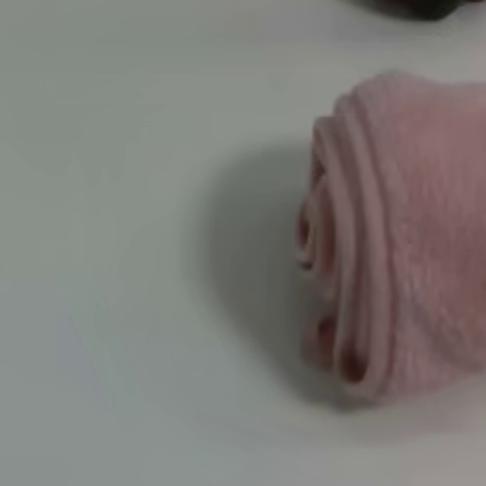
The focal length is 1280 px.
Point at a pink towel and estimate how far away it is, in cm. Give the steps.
Pixel: (427, 221)
Endpoints: (409, 76), (448, 383)
Span in the image = √((448 - 409)² + (383 - 76)²) = 309 px
Real span ≈ 9.2 cm
Depth = focal length × real span / span in the image = 1280 × 9.2 / 309 = 38.1 cm
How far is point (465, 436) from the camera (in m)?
0.399
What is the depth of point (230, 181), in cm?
46.3
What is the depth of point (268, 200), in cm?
45.7
